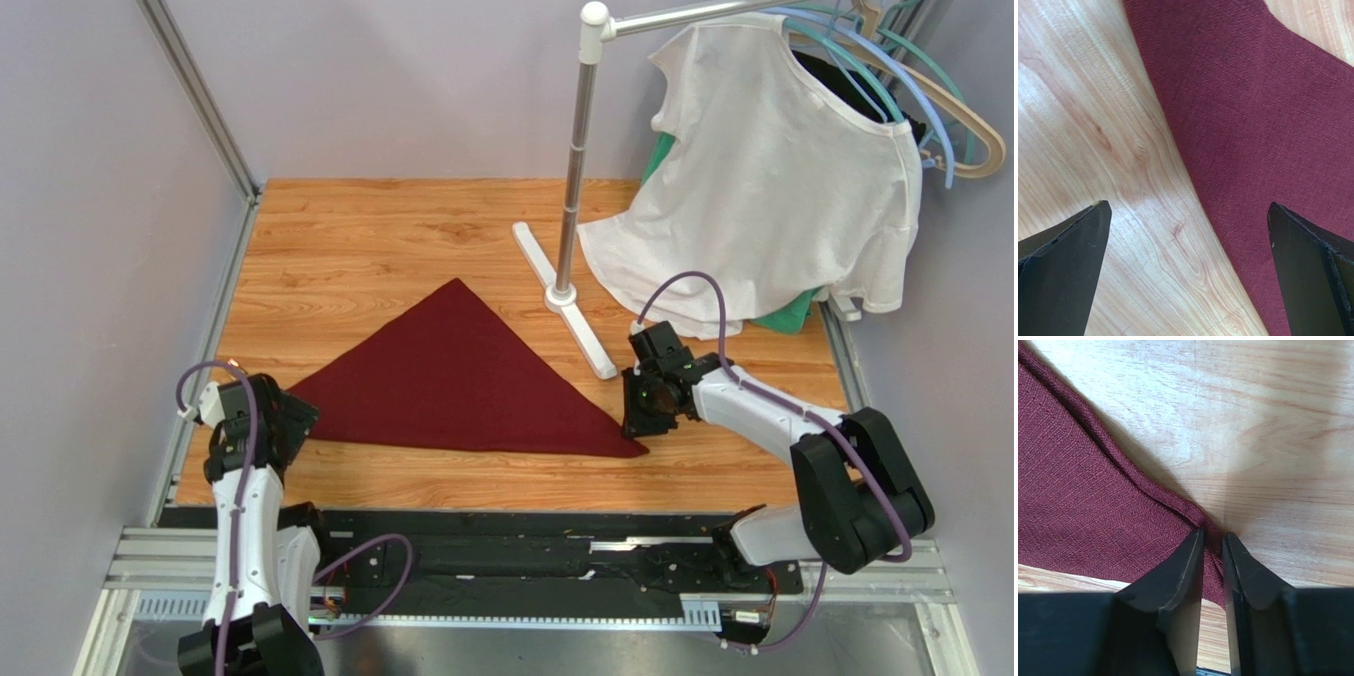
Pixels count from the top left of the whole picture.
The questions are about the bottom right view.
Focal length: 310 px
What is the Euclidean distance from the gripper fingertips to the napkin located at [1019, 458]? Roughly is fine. I estimate 10 centimetres.
